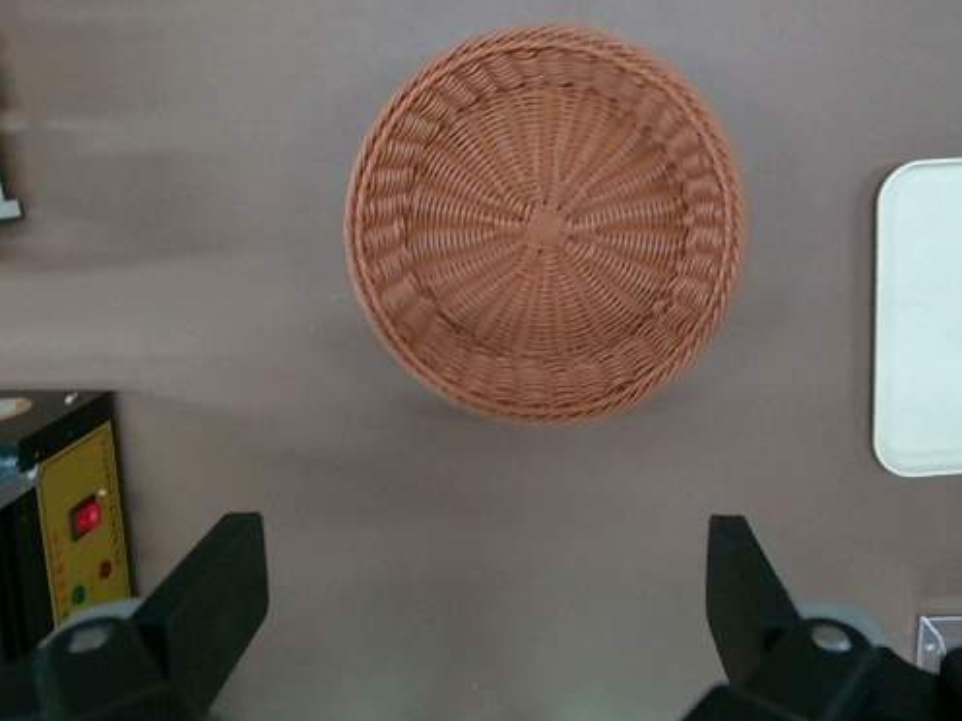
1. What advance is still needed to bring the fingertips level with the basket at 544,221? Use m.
0.436 metres.
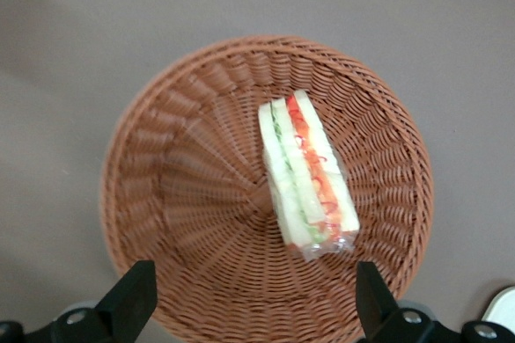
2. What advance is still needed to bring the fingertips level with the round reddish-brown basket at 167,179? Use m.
0.176 metres.
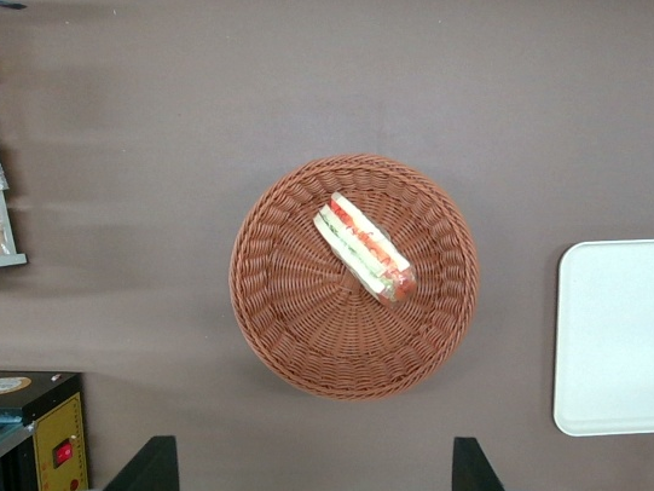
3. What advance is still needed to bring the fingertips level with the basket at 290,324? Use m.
0.435 metres.
